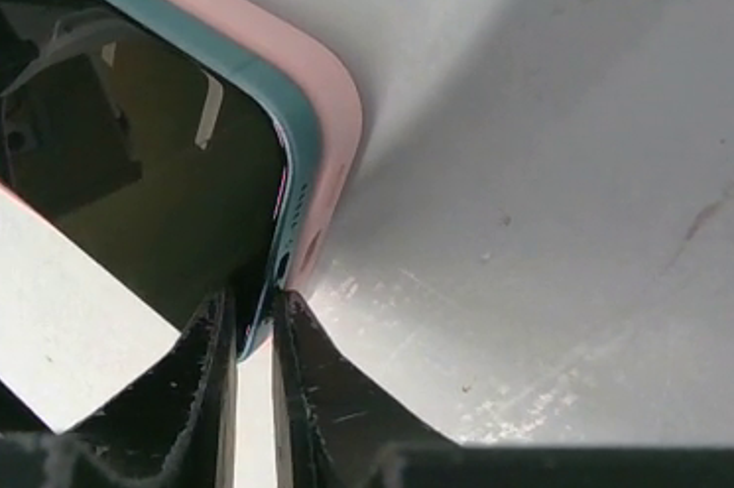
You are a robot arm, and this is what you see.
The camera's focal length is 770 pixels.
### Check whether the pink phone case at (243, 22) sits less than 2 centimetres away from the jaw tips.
no

